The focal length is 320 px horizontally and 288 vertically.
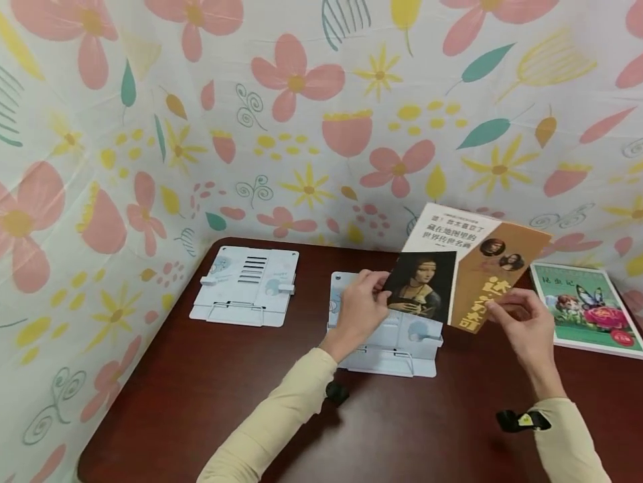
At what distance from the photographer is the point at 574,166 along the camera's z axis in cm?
50.6

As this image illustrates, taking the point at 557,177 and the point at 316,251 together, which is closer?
the point at 557,177

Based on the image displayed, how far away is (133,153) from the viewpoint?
497 millimetres

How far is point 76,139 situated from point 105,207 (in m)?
0.095

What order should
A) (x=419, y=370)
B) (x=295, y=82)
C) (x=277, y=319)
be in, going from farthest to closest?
(x=277, y=319) → (x=419, y=370) → (x=295, y=82)

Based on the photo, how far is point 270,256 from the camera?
824 mm

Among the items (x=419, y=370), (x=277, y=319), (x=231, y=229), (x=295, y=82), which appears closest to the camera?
(x=295, y=82)

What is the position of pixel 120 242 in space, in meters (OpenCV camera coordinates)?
(-0.279, 0.002, 0.447)

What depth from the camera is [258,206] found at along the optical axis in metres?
0.771

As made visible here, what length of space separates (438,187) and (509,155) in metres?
0.138

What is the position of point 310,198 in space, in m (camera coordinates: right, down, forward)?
(-0.025, -0.105, 0.705)

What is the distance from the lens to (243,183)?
721 millimetres

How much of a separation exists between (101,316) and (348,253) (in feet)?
1.831

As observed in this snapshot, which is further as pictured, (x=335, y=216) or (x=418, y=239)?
(x=335, y=216)

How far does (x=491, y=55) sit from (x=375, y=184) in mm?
291

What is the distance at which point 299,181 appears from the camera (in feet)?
2.199

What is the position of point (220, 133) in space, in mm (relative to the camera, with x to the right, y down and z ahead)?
(-198, -234, 627)

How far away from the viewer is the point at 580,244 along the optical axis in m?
0.683

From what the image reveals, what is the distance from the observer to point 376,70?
1.532 feet

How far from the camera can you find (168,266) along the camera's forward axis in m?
0.611

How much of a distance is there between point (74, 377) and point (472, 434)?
1.980 feet

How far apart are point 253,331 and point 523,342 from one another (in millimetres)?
498
